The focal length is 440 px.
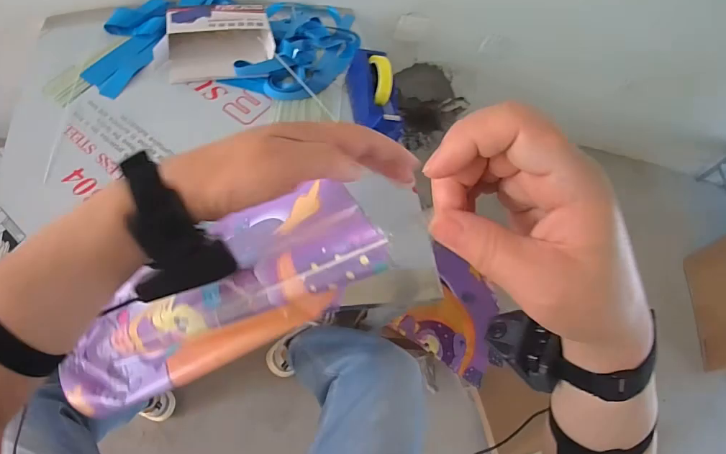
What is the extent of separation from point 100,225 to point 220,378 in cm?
84.3

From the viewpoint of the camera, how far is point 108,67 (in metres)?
0.755

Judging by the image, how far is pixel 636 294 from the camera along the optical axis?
0.180 m

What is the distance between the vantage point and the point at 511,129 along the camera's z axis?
6.15 inches

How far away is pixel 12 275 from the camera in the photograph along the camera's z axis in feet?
0.617

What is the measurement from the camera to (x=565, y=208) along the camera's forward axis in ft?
0.530

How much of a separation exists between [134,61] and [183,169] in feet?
2.411

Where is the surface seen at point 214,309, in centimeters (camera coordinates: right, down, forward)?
(-10.8, 6.0, 30.8)

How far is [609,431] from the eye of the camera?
0.822 ft

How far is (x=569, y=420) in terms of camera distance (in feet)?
0.896

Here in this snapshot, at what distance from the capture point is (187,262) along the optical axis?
0.901ft

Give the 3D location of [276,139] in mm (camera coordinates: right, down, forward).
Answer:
(-48, -51, 250)

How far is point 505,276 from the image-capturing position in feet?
0.586

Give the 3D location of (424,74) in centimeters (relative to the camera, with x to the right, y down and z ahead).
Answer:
(20.8, -48.1, 133.9)
